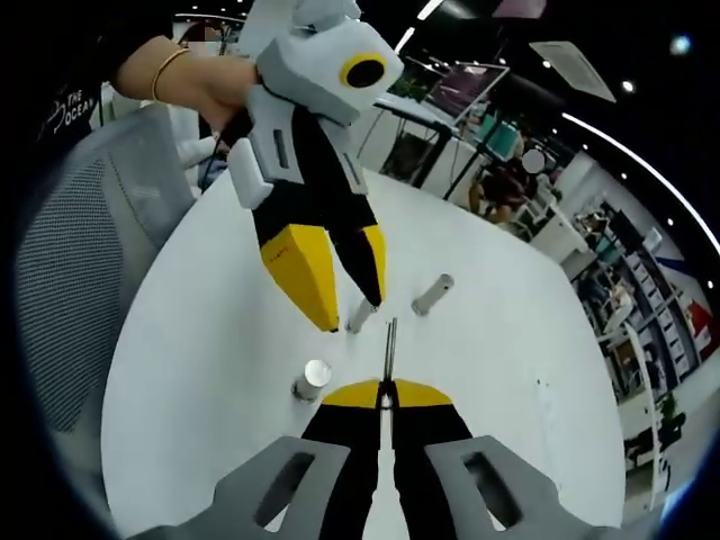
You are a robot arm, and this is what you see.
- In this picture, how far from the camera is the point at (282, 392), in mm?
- 181 millimeters
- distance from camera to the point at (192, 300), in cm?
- 18.9 centimeters
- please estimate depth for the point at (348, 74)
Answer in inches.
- 3.8 inches
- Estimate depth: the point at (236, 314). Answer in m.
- 0.206 meters
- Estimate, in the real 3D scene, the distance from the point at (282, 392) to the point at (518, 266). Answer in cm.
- 61.2 centimeters
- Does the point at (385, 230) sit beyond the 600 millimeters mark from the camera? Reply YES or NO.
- NO
